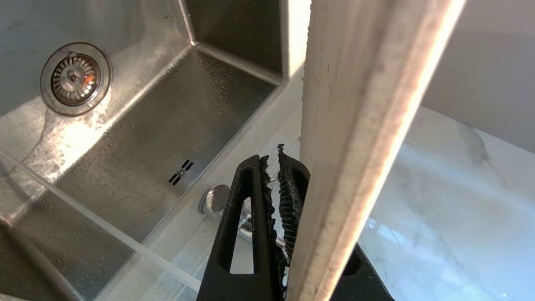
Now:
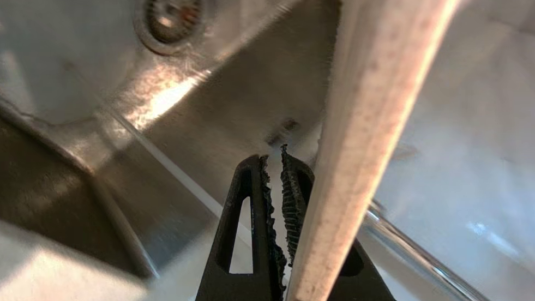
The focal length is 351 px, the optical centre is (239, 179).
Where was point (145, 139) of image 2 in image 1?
[58, 189]
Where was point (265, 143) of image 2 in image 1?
[169, 183]
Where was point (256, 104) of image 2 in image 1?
[157, 149]
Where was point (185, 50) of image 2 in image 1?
[89, 109]
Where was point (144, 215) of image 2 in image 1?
[68, 257]
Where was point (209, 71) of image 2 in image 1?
[113, 123]
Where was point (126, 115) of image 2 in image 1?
[39, 170]
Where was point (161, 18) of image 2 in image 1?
[66, 85]
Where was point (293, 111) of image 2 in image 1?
[188, 153]
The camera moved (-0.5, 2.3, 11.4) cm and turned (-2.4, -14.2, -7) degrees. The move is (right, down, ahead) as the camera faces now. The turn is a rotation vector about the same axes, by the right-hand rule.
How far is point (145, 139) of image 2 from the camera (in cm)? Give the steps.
In image 1: (58, 189)
Lens distortion: small
Without the rotation = (58, 189) rotated by (2.4, 14.2, 7) degrees = (158, 159)
Parallax in y = 159 - 139 = 20 px
Pixels from centre = 159 - 179 = -20 px
Depth = (focal length · move down - pixels from centre · move ahead) / parallax = (351 · 2.3 - (-20) · 11.4) / 20 = (807.3 - (-228)) / 20 = 1035.3 / 20 = 51.8 cm
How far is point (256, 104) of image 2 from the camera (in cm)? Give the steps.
In image 1: (157, 149)
Lens distortion: small
Without the rotation = (157, 149) rotated by (2.4, 14.2, 7) degrees = (250, 131)
Parallax in y = 131 - 104 = 27 px
Pixels from centre = 131 - 179 = -48 px
Depth = (focal length · move down - pixels from centre · move ahead) / parallax = (351 · 2.3 - (-48) · 11.4) / 27 = (807.3 - (-547.2)) / 27 = 1354.5 / 27 = 50.2 cm
